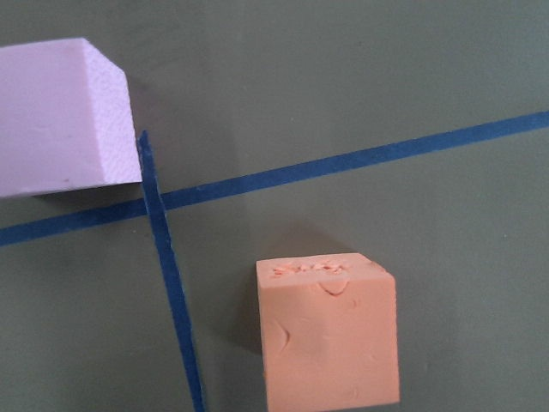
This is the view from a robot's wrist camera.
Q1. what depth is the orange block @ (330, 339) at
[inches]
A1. Somewhere near 7.0 inches.

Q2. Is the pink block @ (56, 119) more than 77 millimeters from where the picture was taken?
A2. yes

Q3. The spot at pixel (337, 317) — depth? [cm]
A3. Roughly 17.7 centimeters from the viewpoint.

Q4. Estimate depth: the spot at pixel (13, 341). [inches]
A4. The spot at pixel (13, 341) sits about 8.9 inches away.

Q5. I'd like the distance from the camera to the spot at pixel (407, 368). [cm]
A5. About 24.5 centimeters.

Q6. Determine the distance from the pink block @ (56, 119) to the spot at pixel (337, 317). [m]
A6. Roughly 0.145 meters.

